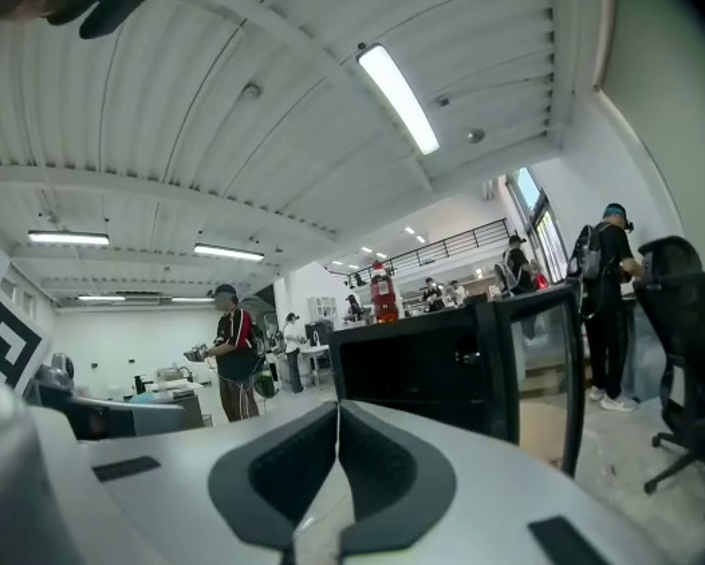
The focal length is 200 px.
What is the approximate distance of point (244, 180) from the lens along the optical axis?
2.012 metres

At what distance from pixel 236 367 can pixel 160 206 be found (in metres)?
2.209

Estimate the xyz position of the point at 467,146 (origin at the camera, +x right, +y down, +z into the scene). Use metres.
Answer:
(1.455, -1.720, 2.174)

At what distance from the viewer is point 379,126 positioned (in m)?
1.741

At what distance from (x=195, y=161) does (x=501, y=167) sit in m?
3.622

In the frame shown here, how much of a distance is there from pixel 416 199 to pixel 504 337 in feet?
10.142

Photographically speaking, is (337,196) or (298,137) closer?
(298,137)

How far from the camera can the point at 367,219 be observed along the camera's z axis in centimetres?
337.9

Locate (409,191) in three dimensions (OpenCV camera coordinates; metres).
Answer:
(0.866, -1.381, 2.931)

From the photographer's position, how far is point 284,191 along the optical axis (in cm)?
238.5

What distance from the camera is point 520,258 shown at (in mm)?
2171

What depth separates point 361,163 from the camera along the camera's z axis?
223.6 centimetres

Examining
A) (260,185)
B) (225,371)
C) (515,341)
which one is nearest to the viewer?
(515,341)

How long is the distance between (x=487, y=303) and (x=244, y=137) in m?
2.193

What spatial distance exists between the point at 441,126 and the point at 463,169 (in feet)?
2.923

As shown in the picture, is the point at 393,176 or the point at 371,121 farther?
the point at 393,176

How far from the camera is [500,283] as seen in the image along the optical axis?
7.807 feet

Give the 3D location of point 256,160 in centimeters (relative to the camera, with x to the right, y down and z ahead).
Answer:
(-96.1, -128.2, 181.4)

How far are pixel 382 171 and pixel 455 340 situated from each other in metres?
2.554

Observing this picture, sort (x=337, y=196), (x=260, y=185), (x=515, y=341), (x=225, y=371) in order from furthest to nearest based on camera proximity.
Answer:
(x=337, y=196)
(x=260, y=185)
(x=225, y=371)
(x=515, y=341)

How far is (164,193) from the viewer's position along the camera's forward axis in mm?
1577

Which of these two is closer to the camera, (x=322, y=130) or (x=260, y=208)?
(x=322, y=130)

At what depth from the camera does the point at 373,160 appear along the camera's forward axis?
222.0 centimetres
